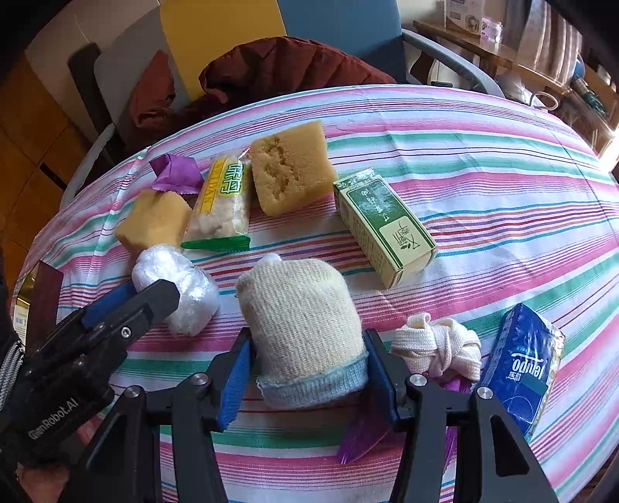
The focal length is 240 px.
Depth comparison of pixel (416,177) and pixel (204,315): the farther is pixel (416,177).
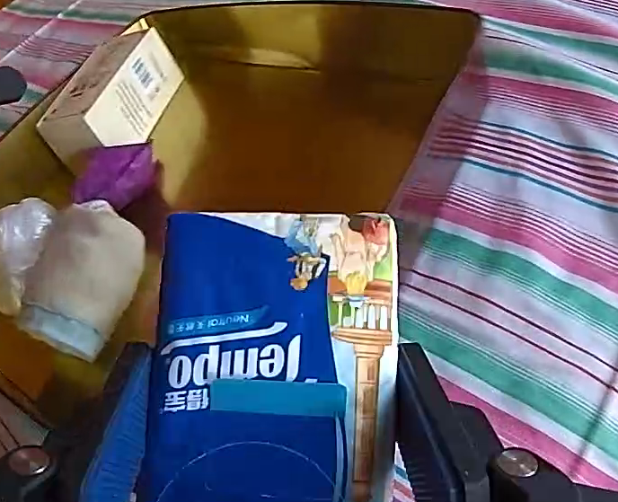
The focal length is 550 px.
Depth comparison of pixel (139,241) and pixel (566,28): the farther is pixel (566,28).
